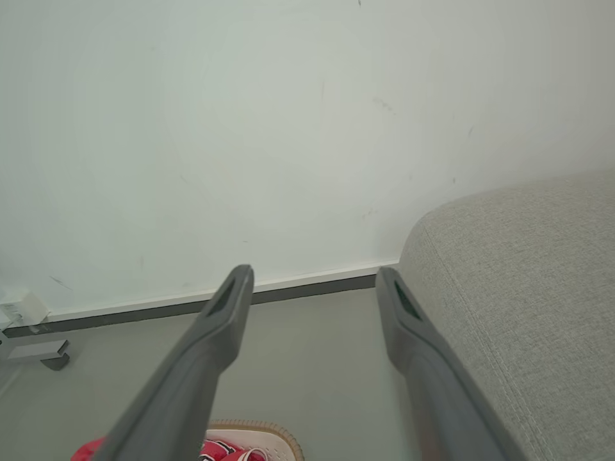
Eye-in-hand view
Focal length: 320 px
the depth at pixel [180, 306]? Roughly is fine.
~86 cm.
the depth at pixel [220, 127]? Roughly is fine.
~63 cm.
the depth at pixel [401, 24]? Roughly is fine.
~53 cm.
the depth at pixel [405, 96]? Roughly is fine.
~58 cm.
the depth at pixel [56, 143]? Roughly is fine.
~66 cm.
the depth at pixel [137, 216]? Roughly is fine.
~73 cm.
